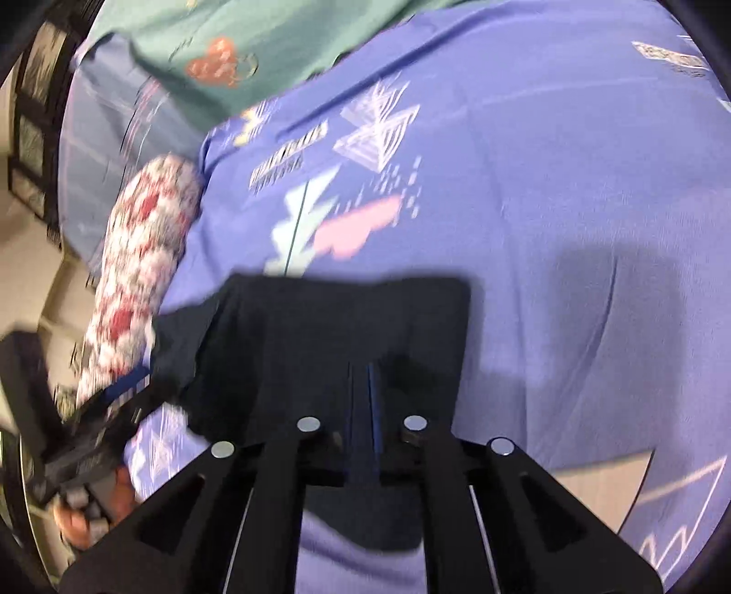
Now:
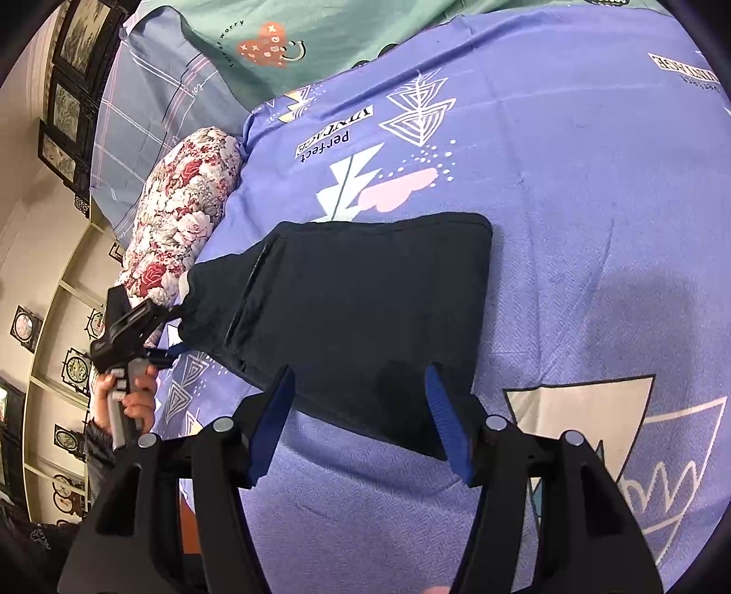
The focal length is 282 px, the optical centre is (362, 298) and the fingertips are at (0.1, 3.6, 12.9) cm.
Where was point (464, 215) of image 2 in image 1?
[434, 274]
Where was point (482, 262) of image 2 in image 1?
[458, 329]
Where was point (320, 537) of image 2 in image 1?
out of view
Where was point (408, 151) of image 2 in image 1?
[366, 177]
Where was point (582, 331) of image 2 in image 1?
[576, 410]
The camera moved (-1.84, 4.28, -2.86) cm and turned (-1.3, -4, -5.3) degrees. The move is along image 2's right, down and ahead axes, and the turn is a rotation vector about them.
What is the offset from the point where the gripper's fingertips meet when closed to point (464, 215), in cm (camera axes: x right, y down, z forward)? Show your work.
Match in image 1: (434, 274)
Lens distortion: too large to triangulate
Estimated depth ≈ 17.6 cm
Right of the camera ≈ 6.9 cm
Down from the camera ≈ -5.6 cm
From the fingertips = (right, down, depth) - fingertips = (6.9, -5.6, 17.6) - (0.1, 3.6, 12.9) = (6.8, -9.2, 4.7) cm
Would closing now pinch that exact spot? no
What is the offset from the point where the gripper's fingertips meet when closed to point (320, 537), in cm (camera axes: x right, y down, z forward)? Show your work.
Match in image 1: out of view, so can't triangulate
Estimated depth ≈ 12.7 cm
Right of the camera ≈ -2.6 cm
Down from the camera ≈ 15.0 cm
From the fingertips = (right, down, depth) - fingertips = (-2.6, 15.0, 12.7) - (0.1, 3.6, 12.9) = (-2.7, 11.4, -0.2) cm
Would closing now pinch that exact spot? no
